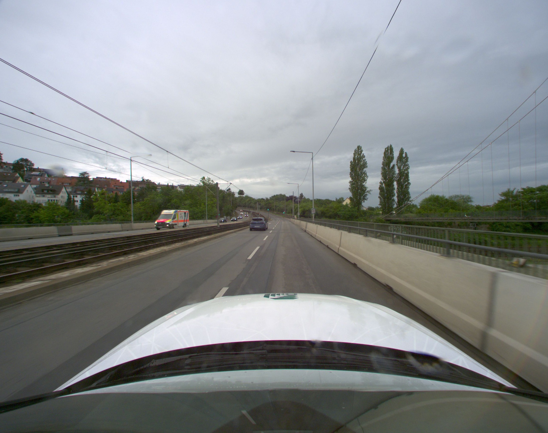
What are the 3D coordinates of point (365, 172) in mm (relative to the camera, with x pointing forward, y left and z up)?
(73146, -31228, 15123)

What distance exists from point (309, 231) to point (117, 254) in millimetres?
13266

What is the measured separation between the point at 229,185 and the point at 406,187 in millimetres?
66972

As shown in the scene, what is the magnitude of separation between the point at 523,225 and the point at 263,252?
98462 millimetres

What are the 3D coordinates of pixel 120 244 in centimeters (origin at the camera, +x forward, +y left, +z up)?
(1194, 917, -166)

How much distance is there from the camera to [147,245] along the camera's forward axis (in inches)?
463

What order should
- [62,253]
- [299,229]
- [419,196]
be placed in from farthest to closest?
[419,196], [299,229], [62,253]

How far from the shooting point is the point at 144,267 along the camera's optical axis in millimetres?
6324

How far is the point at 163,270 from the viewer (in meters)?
5.93

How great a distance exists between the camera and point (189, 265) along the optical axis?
656 cm

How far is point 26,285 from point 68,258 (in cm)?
379

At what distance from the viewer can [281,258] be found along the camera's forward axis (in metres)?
7.51

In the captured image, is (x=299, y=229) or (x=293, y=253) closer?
(x=293, y=253)

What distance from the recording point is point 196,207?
77941 mm

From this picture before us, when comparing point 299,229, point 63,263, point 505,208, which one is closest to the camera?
point 63,263

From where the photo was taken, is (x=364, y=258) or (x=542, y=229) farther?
(x=542, y=229)

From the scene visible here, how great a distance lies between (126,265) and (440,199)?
99.1m

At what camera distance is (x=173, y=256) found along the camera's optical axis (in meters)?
8.14

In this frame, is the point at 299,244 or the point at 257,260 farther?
the point at 299,244

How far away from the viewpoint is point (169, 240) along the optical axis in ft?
47.0

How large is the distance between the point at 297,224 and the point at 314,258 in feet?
84.2

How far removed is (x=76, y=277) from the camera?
478 cm

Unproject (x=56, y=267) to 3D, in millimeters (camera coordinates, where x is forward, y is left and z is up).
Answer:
(6310, 6808, -1593)
